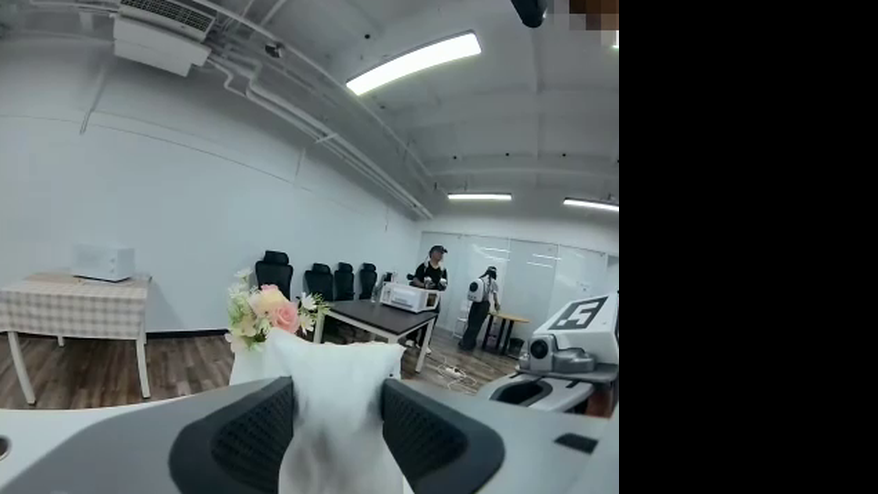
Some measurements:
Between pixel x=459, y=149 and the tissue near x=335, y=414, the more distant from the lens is pixel x=459, y=149.
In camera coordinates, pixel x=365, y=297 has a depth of 402 cm.
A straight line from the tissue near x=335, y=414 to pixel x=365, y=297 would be 420 cm long.
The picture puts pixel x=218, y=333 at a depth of 236 cm.
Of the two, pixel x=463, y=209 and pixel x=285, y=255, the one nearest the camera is pixel x=285, y=255.
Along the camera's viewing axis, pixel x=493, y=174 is 346 cm out.
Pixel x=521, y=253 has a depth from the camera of 317 cm.
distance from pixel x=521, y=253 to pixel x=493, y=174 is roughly 183 cm
